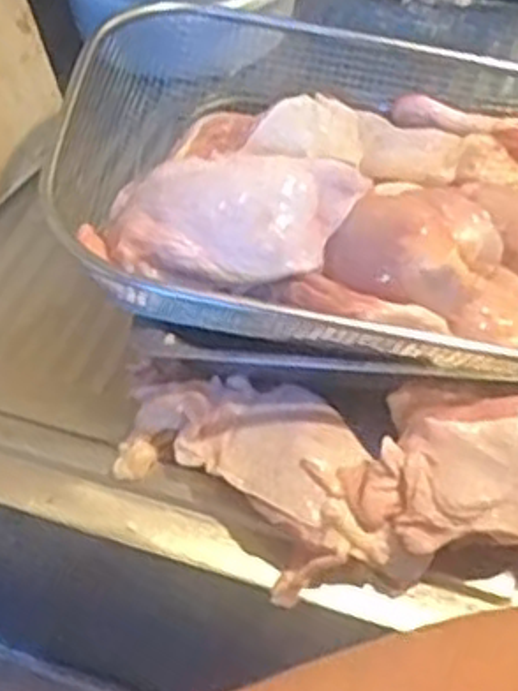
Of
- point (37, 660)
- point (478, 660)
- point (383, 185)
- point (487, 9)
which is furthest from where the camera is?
point (487, 9)

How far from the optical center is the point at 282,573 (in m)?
0.528

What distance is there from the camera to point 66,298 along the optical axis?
2.161 feet

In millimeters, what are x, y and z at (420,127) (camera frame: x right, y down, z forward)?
(111, -150, 681)

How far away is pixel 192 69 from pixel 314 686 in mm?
484

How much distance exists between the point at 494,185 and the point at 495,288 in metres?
0.072

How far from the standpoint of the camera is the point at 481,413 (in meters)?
0.525

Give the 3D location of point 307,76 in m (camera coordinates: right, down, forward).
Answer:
(0.035, -0.194, 0.709)

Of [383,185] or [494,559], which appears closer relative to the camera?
[494,559]

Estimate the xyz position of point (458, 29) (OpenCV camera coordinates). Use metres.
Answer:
(0.174, -0.276, 0.861)

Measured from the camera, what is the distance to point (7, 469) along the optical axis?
1.888 feet

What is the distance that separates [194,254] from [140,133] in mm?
180

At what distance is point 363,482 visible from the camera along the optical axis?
52.4 cm

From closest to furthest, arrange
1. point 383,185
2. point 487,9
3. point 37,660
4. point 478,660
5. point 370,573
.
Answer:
point 478,660
point 370,573
point 383,185
point 37,660
point 487,9

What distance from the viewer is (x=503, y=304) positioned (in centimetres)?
58.3

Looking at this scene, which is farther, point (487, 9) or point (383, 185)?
point (487, 9)

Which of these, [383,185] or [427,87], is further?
[427,87]

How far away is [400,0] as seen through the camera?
0.907 m

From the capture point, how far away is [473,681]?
317 mm

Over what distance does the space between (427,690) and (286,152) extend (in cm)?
35.1

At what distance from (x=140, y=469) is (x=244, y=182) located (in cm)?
17.4

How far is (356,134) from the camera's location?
0.648m

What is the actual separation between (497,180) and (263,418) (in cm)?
21.3
